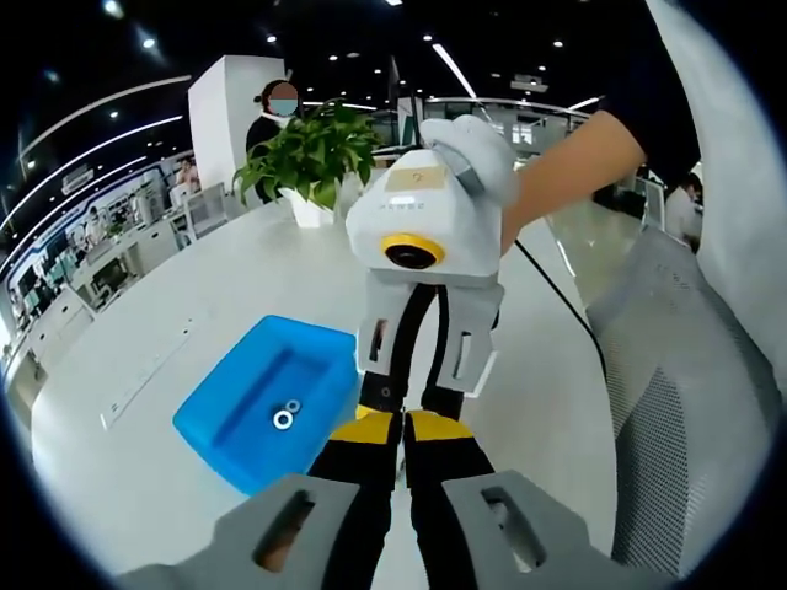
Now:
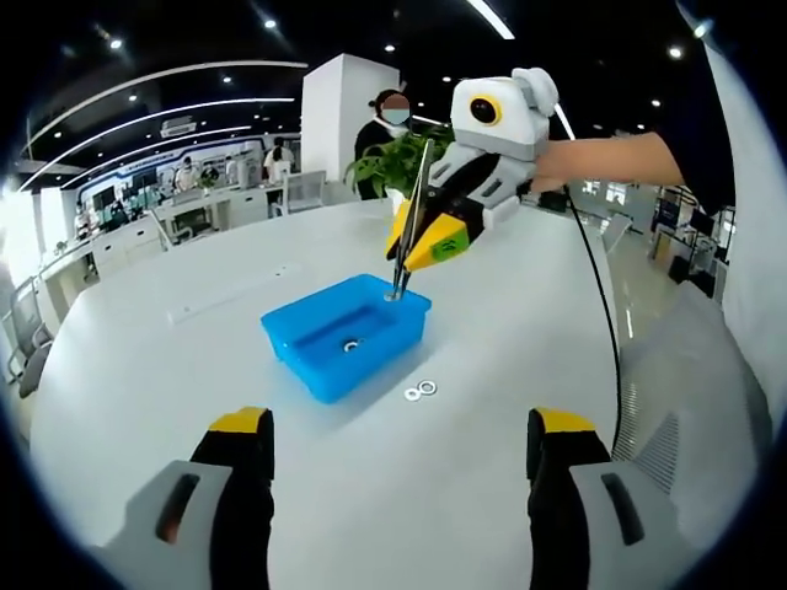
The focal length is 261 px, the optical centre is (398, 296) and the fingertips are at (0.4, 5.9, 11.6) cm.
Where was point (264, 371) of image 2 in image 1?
[197, 478]
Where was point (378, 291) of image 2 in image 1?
[288, 334]
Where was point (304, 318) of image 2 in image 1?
[218, 399]
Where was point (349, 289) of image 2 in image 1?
[257, 339]
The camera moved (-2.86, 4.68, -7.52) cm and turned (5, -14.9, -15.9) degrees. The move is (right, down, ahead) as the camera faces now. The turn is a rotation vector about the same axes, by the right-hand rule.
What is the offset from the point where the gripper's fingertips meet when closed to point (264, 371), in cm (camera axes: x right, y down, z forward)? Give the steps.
Same point in image 1: (197, 478)
Lens distortion: too large to triangulate
Depth ≈ 25.8 cm
Right of the camera ≈ -15.1 cm
Down from the camera ≈ 8.5 cm
Offset = (right, down, depth) − fingertips = (-15.1, 8.5, 25.8) − (0.4, 5.9, 11.6) = (-15.5, 2.6, 14.2) cm
Is that point where the fingertips would close? no
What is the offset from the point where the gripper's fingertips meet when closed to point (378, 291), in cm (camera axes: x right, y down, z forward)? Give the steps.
Same point in image 1: (288, 334)
Lens distortion: small
Without the rotation = (288, 334) rotated by (-5, 14.9, 15.9) degrees = (351, 333)
Shift in y = 333 − 291 = 42 px
Pixels from centre = 333 − 296 = 37 px
Depth = (focal length × move down − pixels from centre × move ahead) ÷ shift = (261 × 4.68 − 37 × (-7.52)) ÷ 42 = (1221.48 − (-278.24)) ÷ 42 = 1499.72 ÷ 42 = 35.7 cm
Right of the camera = (x − centre x) × depth ÷ focal length = (378 − 398) × 35.7 ÷ 261 = -2.7 cm
Down from the camera = (y − centre y) × depth ÷ focal length = (291 − 296) × 35.7 ÷ 261 = -0.7 cm
Offset = (right, down, depth) − fingertips = (-2.7, -0.7, 35.7) − (0.4, 5.9, 11.6) = (-3.1, -6.6, 24.1) cm
Is that point where the fingertips would close? no
